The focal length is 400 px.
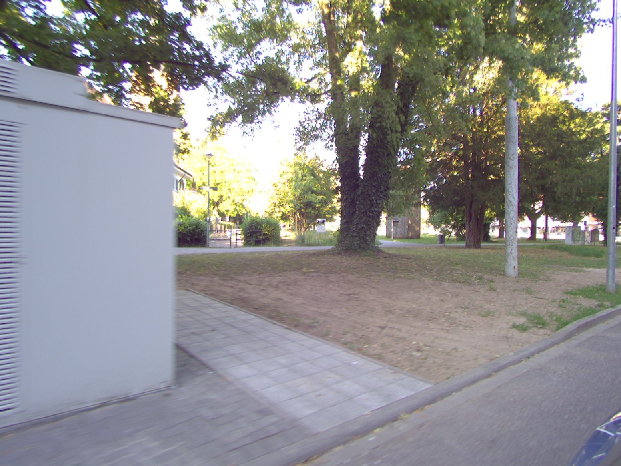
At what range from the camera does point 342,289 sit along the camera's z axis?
27.2 feet

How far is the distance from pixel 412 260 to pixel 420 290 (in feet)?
13.8

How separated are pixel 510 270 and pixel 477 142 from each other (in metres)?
10.2

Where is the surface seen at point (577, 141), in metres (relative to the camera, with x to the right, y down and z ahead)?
(13.14, -4.36, 20.28)

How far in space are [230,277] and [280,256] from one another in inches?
158

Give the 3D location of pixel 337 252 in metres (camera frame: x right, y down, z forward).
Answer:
(0.86, 0.62, 13.07)

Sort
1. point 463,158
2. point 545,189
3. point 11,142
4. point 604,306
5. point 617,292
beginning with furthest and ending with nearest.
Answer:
point 463,158, point 545,189, point 617,292, point 604,306, point 11,142

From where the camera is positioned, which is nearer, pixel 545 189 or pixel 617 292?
pixel 617 292

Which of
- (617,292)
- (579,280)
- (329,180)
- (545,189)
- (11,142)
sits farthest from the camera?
(545,189)

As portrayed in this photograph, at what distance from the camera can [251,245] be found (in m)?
21.2

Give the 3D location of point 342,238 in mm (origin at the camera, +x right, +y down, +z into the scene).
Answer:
(1118, 194, 13988)

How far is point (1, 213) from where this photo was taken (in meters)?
2.63

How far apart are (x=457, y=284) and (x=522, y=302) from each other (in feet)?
5.86

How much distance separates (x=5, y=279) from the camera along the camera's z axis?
2638 millimetres

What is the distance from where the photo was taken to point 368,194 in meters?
13.3

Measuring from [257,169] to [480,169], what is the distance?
55080mm

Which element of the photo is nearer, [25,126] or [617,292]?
[25,126]

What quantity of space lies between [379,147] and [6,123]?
1117cm

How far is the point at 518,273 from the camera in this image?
11.7 meters

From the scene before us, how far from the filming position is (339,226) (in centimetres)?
1427

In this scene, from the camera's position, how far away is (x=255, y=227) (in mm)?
25111

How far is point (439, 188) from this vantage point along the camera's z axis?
75.2ft
